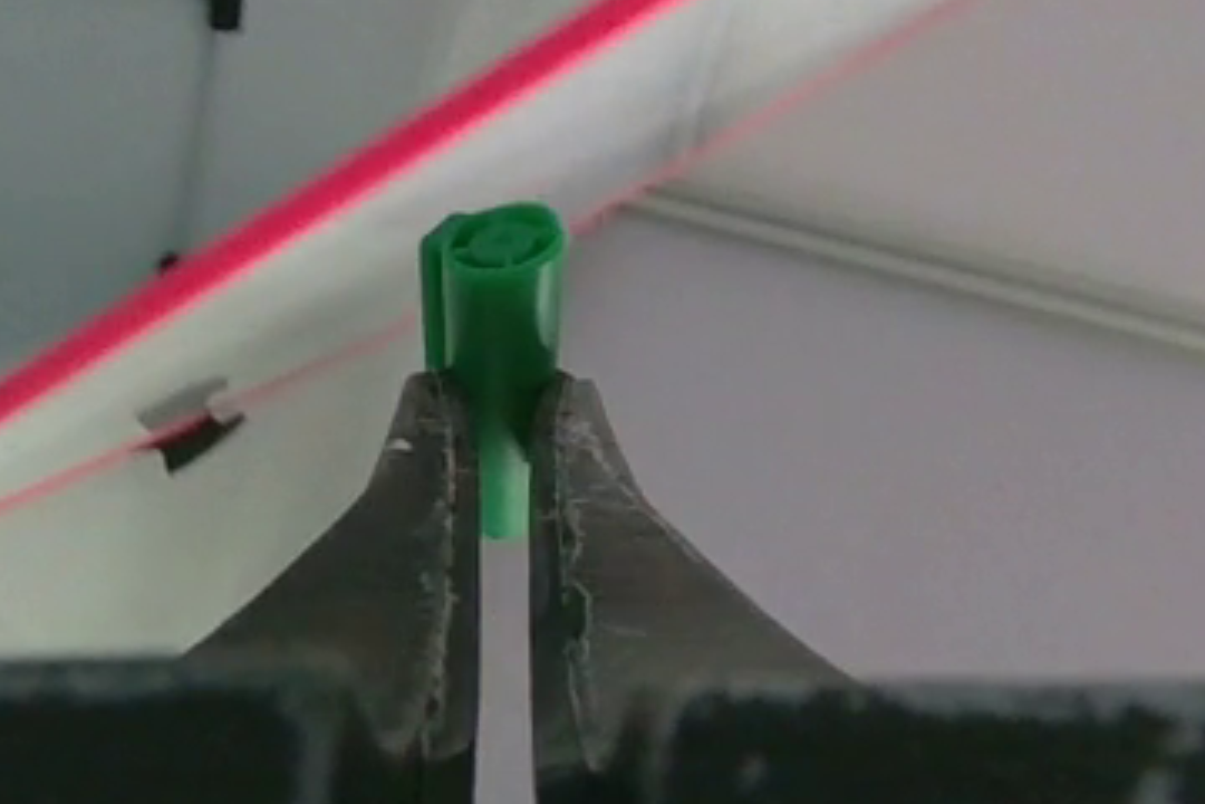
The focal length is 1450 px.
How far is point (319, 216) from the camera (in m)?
0.205
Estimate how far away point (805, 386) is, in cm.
102.8
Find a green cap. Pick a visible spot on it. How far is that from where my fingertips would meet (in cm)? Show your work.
Where the fingertips would meet: at (516, 421), depth ≈ 14.9 cm
Green cap: at (493, 279), depth ≈ 13.8 cm
Ahead = object depth − fingertip depth = 13.8 − 14.9 = -1.1 cm
Right of the fingertips ≈ -0.2 cm
Down from the fingertips ≈ -1.5 cm
Straight-line distance = √(ahead² + right² + down²) = √((-1.1)² + (-0.2)² + (-1.5)²) = 1.9 cm
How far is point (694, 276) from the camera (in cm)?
108.4
